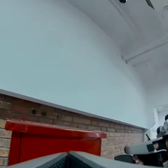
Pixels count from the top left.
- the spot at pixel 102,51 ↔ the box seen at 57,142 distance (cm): 133.2
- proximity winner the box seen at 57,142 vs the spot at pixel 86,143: box seen at 57,142
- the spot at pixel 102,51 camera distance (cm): 133.1
